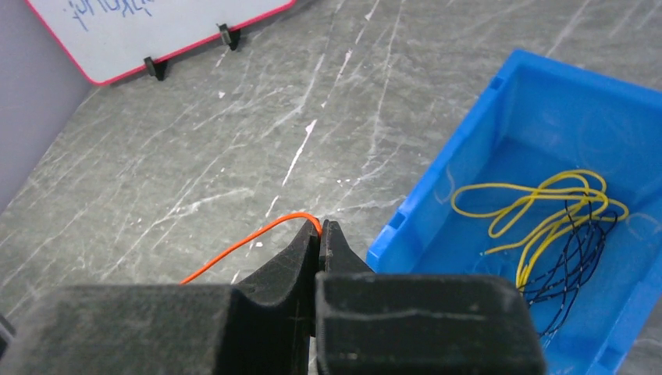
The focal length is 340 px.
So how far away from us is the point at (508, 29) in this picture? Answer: About 41.1 centimeters.
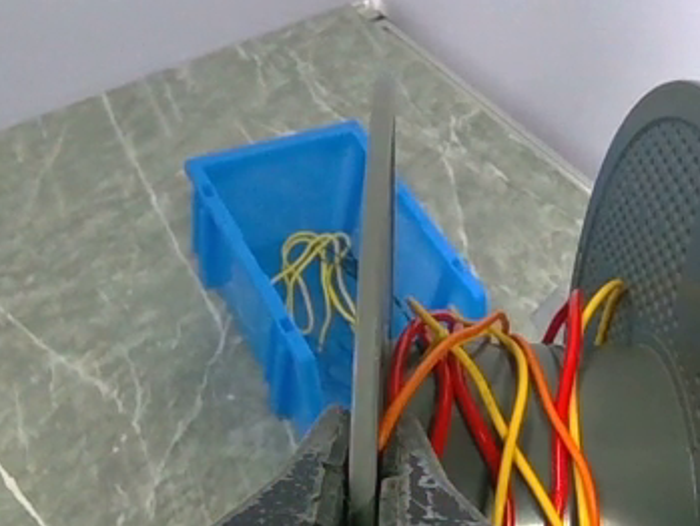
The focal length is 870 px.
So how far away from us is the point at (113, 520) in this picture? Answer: About 59.9 centimeters.
